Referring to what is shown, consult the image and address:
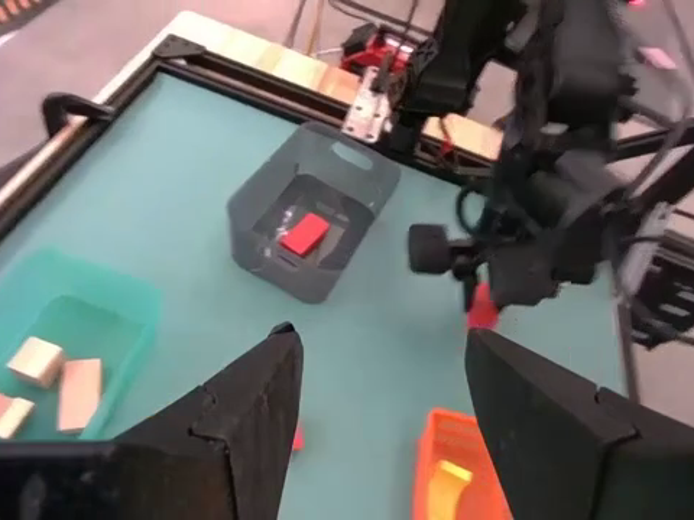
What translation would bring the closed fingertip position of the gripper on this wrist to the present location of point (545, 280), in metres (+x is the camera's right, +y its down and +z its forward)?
(0.157, -0.003, 0.283)

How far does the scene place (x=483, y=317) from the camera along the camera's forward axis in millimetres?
531

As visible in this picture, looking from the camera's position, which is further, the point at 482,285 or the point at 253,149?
the point at 253,149

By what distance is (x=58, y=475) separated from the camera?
0.035 metres

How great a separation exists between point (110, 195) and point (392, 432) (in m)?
0.409

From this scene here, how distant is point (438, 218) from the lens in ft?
2.142

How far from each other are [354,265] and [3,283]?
35.1cm

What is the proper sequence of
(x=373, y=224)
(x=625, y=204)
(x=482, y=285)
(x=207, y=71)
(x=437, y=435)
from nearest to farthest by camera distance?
(x=625, y=204) < (x=437, y=435) < (x=482, y=285) < (x=373, y=224) < (x=207, y=71)

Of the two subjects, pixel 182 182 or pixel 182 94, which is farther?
pixel 182 94

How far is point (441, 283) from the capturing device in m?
0.590

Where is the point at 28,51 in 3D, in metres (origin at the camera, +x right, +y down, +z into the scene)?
(-1.253, -0.822, 1.820)

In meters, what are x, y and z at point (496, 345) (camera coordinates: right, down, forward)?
(0.030, 0.017, 0.093)

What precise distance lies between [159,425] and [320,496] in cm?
40.4

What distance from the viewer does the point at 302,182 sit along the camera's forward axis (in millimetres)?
621

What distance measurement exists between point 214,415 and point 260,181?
48.0 cm

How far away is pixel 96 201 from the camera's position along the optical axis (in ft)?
1.730

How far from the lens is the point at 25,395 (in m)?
0.400

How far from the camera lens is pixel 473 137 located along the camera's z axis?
76.5cm

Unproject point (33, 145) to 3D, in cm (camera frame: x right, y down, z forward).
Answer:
(-106.6, -39.2, 157.7)

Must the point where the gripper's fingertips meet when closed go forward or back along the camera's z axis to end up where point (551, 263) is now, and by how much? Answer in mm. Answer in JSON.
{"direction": "forward", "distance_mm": 269}

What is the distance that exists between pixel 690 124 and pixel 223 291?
583 millimetres

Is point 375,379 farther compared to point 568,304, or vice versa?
point 568,304

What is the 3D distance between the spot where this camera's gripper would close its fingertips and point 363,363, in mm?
402

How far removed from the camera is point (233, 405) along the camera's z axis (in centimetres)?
6.7

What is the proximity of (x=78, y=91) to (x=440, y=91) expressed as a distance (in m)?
1.686

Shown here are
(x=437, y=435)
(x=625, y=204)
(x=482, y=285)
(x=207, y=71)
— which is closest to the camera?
(x=625, y=204)

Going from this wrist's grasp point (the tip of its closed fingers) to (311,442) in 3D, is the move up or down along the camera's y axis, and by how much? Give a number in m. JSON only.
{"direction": "down", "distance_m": 0.153}
